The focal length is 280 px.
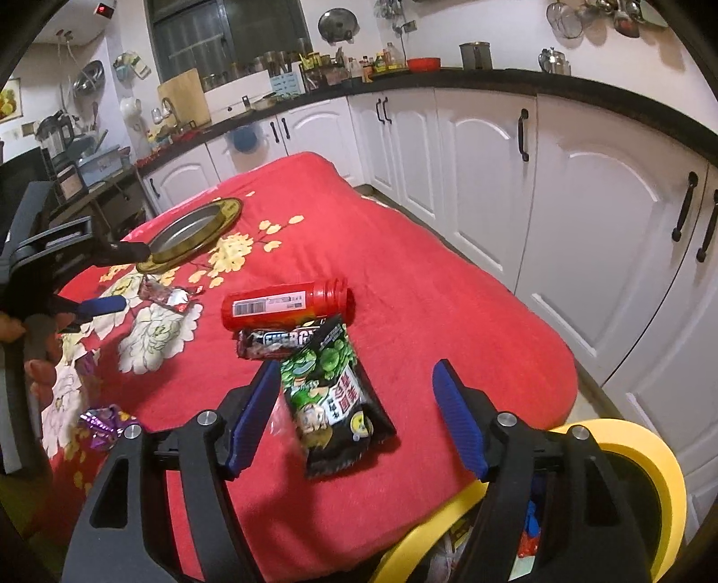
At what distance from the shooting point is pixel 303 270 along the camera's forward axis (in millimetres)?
232

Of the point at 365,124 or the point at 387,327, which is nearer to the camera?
the point at 387,327

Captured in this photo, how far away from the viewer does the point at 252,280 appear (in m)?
0.238

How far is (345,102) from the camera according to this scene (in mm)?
1290

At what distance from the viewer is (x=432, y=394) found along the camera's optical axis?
5.31 inches

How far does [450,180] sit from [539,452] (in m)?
0.928

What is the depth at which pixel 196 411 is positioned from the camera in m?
0.148

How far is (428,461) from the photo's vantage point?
11.2cm

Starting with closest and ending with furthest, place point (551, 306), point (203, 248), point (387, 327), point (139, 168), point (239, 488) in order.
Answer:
point (239, 488) → point (387, 327) → point (203, 248) → point (551, 306) → point (139, 168)

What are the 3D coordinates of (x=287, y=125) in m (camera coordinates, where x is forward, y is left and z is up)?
(1.272, 0.379, 0.924)

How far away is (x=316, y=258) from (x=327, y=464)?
6.80 inches

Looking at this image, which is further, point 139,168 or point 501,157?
point 139,168

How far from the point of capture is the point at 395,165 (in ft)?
3.887

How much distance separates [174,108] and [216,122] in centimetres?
36.3

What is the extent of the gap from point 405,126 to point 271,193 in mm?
809

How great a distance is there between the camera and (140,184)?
1.080 m

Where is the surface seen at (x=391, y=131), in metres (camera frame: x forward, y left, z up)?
(1.053, -0.149, 0.717)

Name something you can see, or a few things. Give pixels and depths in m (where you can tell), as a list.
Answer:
- dark energy bar [278, 343]: 0.168 m
- red tube [287, 305]: 0.179 m
- yellow-rimmed trash bin [628, 443]
- purple wrapper [103, 426]
